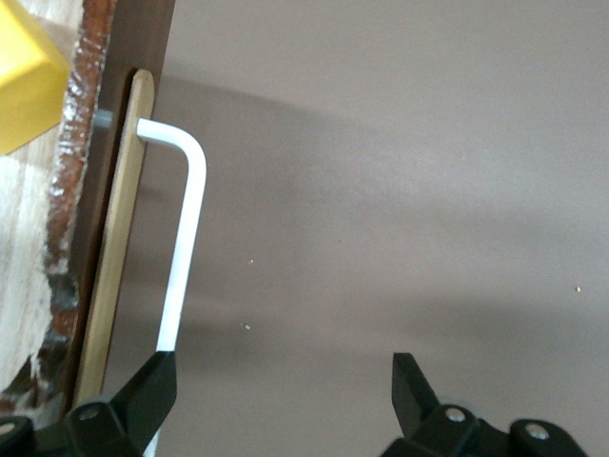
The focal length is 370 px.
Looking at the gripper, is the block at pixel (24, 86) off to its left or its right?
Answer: left
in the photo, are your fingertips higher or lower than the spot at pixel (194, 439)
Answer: higher
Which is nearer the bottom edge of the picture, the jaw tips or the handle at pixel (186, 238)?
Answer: the jaw tips
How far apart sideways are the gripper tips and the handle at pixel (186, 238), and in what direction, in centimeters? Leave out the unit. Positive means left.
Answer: +4.1
